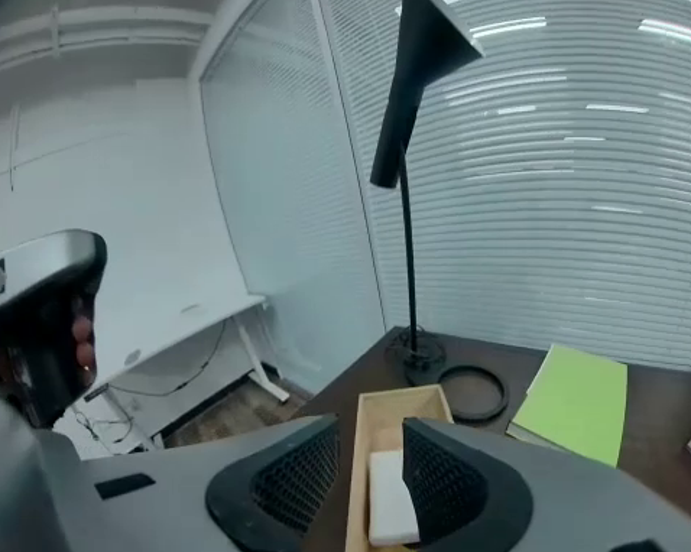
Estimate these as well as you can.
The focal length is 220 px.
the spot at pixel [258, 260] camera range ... 121 cm
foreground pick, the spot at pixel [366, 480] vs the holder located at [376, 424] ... The spot at pixel [366, 480]
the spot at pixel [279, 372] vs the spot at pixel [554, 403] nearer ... The spot at pixel [554, 403]
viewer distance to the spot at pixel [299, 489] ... 6 cm
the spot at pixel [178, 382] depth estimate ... 117 cm
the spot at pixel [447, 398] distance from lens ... 30 cm
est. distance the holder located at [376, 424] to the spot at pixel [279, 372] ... 157 cm
